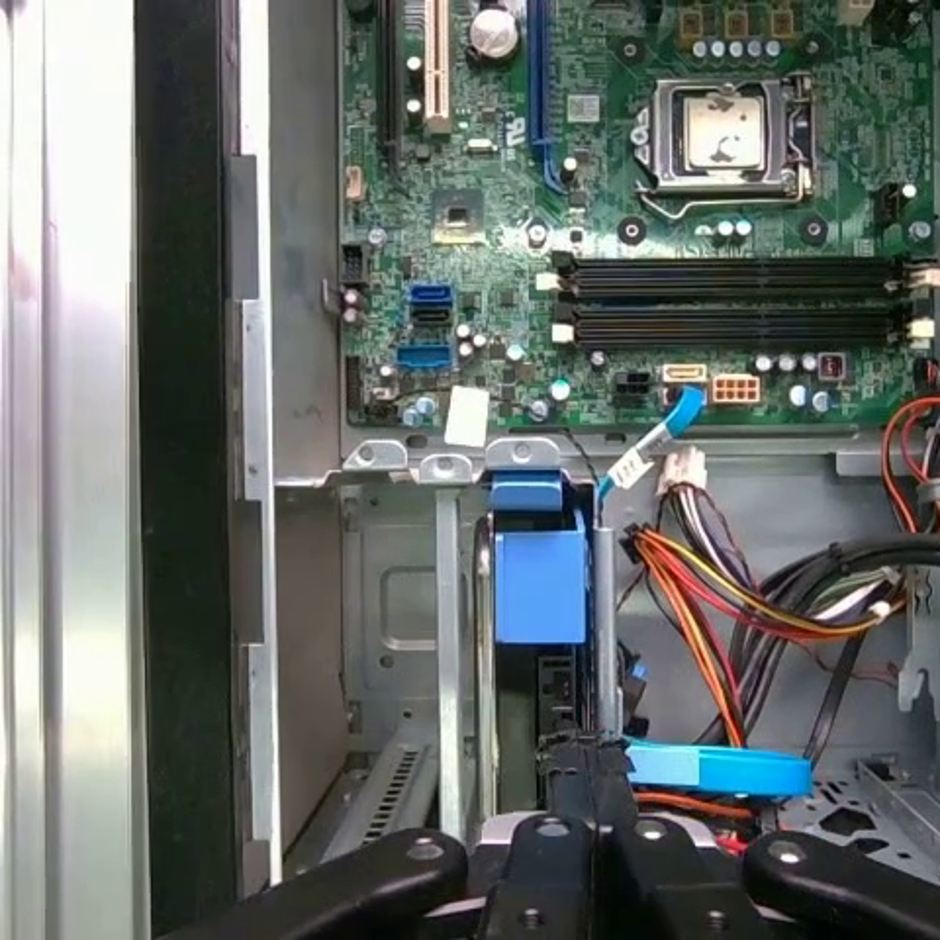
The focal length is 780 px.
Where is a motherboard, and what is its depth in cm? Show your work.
Position in the image: (617, 204)
Edge pixels: (345, 215), (935, 215)
Size in pixels = 935 − 345 = 590 px
True size ≈ 24.8 cm
Depth = focal length × true size / size in pixels = 780 × 24.8 / 590 = 32.8 cm
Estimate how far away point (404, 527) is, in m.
0.34
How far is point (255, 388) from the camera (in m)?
0.17
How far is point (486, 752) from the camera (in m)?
0.19
